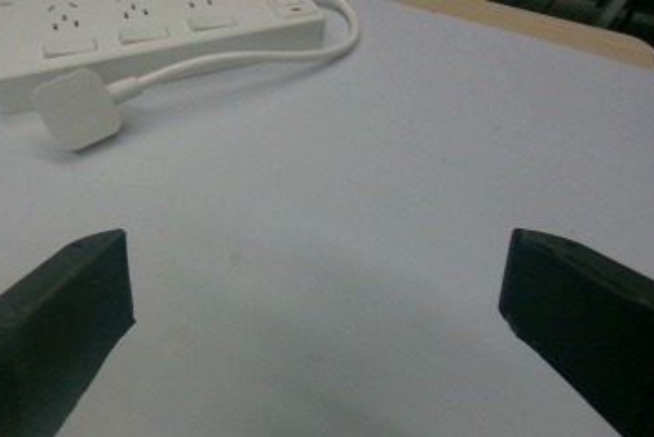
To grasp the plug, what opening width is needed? Approximately 1.4 inches
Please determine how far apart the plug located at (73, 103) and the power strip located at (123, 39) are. Approximately 2.5 inches
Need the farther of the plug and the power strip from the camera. The power strip
